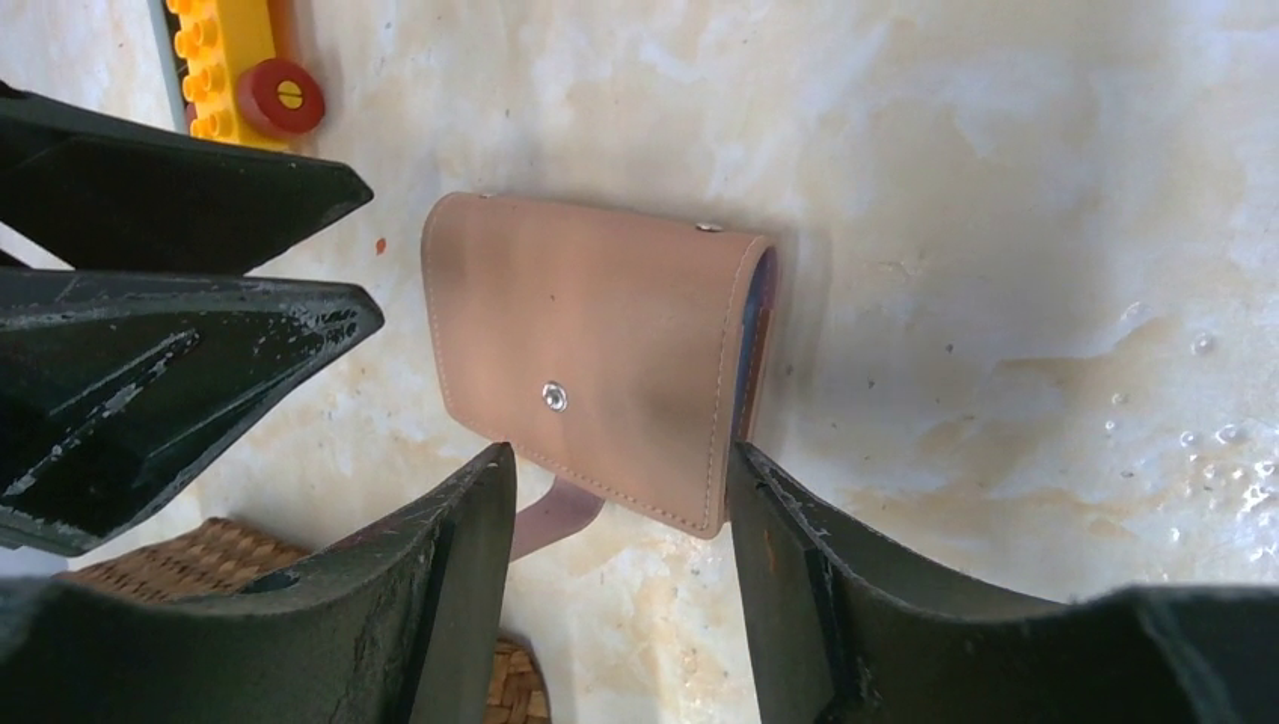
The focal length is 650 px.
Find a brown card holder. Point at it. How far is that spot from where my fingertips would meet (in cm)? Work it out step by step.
Where the fingertips would meet: at (622, 456), depth ≈ 14.9 cm
Brown card holder: at (601, 308), depth ≈ 16.0 cm
Ahead = object depth − fingertip depth = 16.0 − 14.9 = 1.1 cm
Right of the fingertips ≈ -0.6 cm
Down from the fingertips ≈ -3.5 cm
Straight-line distance = √(ahead² + right² + down²) = √(1.1² + (-0.6)² + (-3.5)²) = 3.7 cm
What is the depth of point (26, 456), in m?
0.132
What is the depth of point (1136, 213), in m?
0.113
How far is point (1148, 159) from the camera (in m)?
0.111
